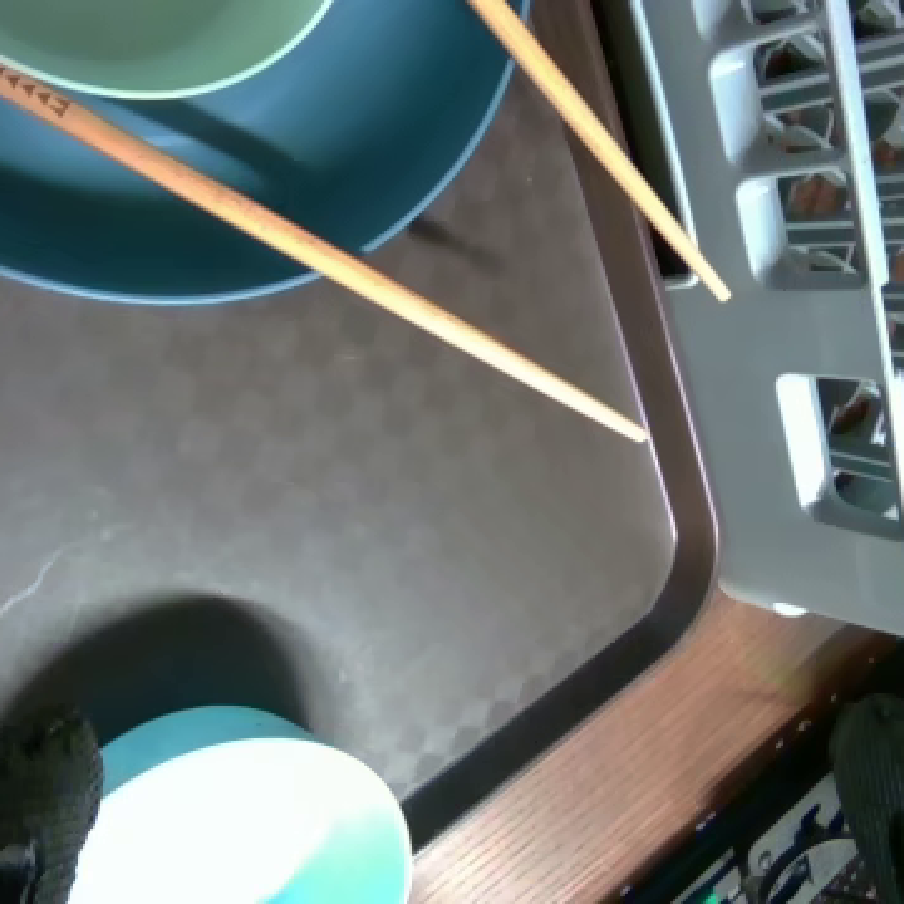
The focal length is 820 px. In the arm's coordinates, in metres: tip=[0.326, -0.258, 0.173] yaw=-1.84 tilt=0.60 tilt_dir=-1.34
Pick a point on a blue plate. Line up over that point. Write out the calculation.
Blue plate: pixel (340, 136)
Spot straight below the gripper: (153, 468)
Gap right in the image: about 0.053 m
Gap up in the image: about 0.099 m
Image right, in the arm's axes = (cos(yaw), sin(yaw)) = (cos(-1.84), sin(-1.84)) = (-0.266, -0.964)
Image up, in the arm's axes = (-sin(yaw), cos(yaw)) = (0.964, -0.266)
Move = gap right * image right + gap up * image up = 0.053 * (-0.266, -0.964) + 0.099 * (0.964, -0.266) = (0.081, -0.077) m
Goal = tip + move = (0.326, -0.258) + (0.081, -0.077) = (0.407, -0.335) m
Distance to move = sqrt(0.081^2 + (-0.077)^2) = 0.112 m
Lined up before moving (within 0.02 m)? 0.112 >= 0.02, so no
